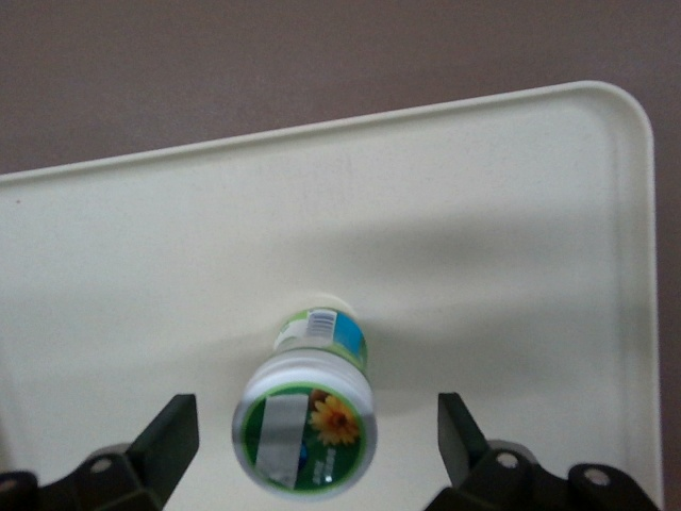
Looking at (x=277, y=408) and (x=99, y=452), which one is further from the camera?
(x=277, y=408)

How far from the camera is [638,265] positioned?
21.7cm

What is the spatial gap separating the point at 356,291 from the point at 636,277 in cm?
15.1

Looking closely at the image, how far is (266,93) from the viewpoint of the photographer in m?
0.213

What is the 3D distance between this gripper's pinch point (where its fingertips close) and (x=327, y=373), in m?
0.013

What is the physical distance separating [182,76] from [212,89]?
17mm

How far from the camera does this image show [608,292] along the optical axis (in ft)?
0.732

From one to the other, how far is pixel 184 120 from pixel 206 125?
12mm

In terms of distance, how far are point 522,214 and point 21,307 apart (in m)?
0.288

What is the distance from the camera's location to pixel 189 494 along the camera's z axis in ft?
0.826

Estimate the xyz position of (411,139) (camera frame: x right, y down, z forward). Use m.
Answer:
(0.034, -0.061, 0.214)

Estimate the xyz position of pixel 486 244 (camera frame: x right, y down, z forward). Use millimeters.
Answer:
(76, -6, 221)

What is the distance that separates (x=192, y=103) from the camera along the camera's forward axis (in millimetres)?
215

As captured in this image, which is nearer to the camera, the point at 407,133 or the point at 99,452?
the point at 99,452

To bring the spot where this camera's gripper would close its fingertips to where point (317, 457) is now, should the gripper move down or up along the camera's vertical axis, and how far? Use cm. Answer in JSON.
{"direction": "down", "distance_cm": 2.1}

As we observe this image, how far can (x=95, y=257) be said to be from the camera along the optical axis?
229mm

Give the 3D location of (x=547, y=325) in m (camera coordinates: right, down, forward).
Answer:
(0.112, 0.039, 0.227)

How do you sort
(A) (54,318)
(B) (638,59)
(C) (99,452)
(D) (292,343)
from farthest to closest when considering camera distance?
(A) (54,318)
(B) (638,59)
(D) (292,343)
(C) (99,452)

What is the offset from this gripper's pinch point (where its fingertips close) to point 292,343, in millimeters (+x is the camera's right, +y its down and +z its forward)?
(-14, -15, 25)

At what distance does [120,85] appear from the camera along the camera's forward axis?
0.215 meters

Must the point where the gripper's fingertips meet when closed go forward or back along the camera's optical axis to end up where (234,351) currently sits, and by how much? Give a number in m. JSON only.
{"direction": "forward", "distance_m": 0.081}

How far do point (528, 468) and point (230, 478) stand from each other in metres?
0.211

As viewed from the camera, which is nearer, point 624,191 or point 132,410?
point 624,191

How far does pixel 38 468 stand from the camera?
0.829ft

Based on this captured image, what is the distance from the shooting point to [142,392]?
242mm

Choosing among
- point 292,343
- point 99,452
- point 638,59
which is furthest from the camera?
point 638,59

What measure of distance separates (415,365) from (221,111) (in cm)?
17.5
